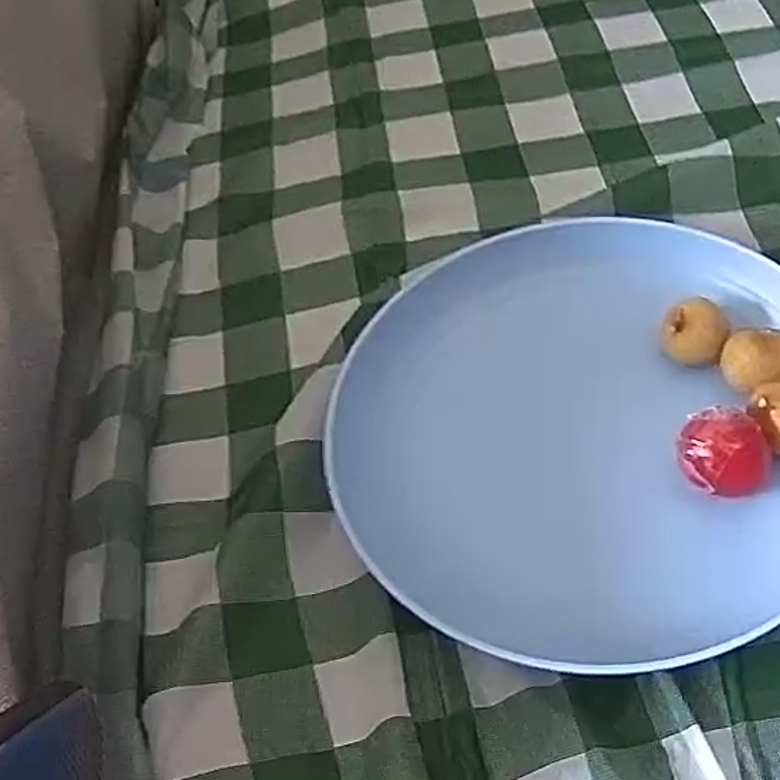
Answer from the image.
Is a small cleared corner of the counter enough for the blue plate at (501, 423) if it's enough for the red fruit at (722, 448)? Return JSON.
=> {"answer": "no"}
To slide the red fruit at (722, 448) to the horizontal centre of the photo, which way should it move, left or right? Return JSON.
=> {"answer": "left"}
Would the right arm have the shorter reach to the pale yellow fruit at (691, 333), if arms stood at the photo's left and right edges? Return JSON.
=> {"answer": "yes"}
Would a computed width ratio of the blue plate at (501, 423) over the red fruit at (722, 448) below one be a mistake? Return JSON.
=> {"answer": "yes"}
